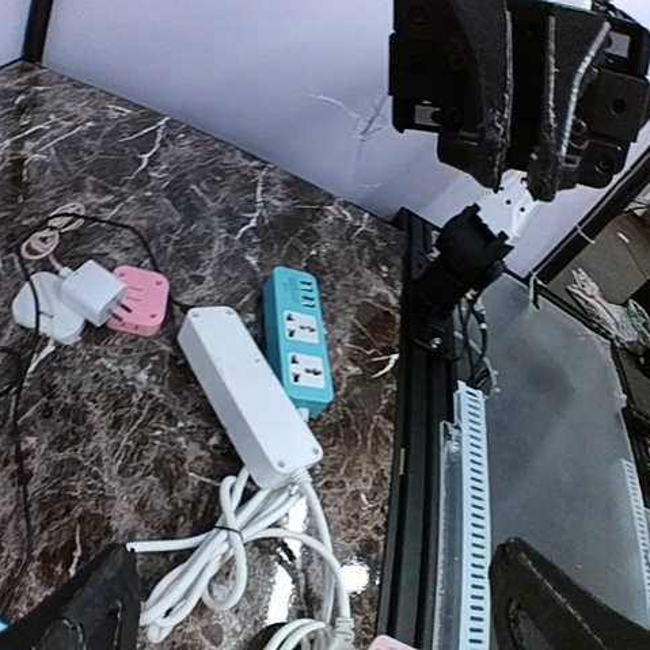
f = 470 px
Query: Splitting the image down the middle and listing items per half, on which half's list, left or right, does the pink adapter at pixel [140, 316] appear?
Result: left
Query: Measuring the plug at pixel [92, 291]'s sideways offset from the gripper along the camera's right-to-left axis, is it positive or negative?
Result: positive
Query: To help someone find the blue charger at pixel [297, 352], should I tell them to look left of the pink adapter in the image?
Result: no
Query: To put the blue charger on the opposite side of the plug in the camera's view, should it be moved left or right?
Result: left
